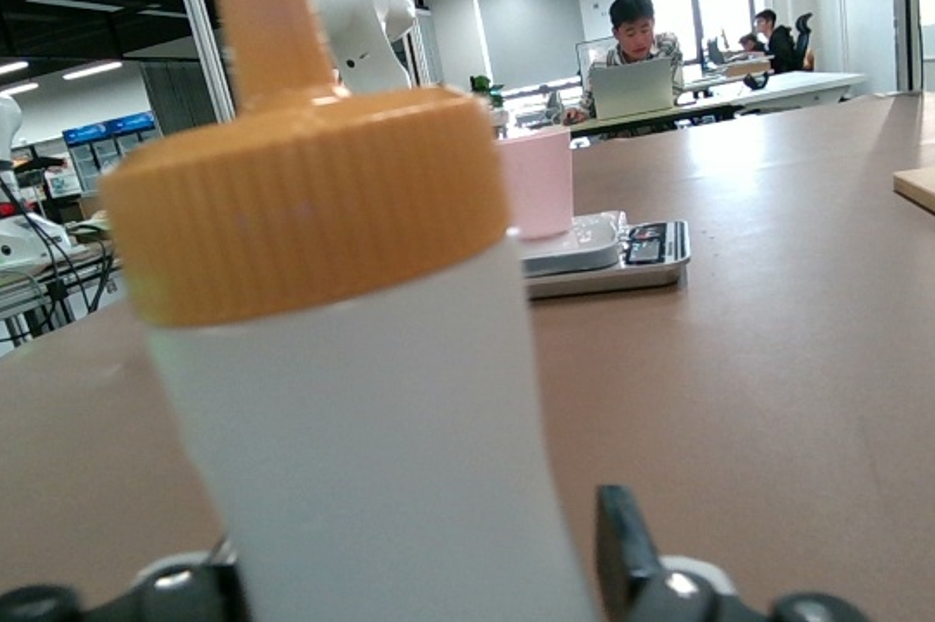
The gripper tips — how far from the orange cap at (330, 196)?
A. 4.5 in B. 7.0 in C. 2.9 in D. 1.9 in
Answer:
A
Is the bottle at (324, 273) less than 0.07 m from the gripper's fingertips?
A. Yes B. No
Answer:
B
